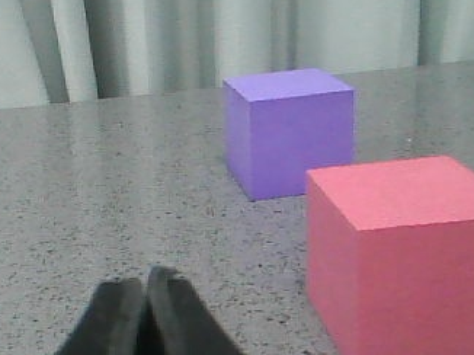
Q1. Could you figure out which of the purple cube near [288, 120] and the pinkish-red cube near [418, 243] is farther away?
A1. the purple cube

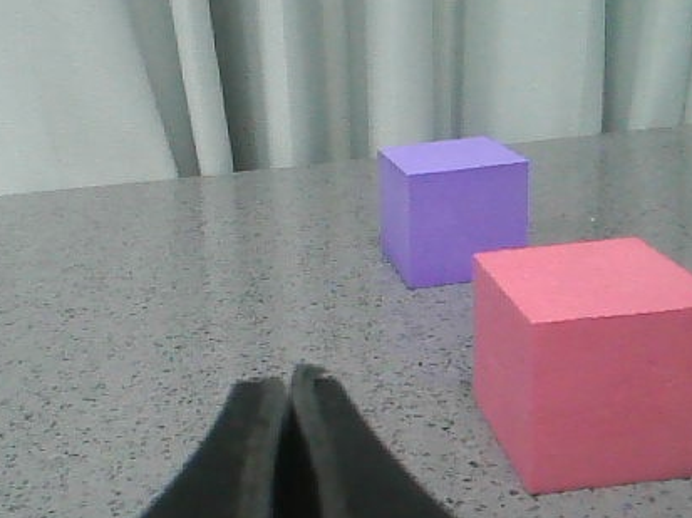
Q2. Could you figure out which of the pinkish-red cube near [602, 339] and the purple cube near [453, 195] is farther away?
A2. the purple cube

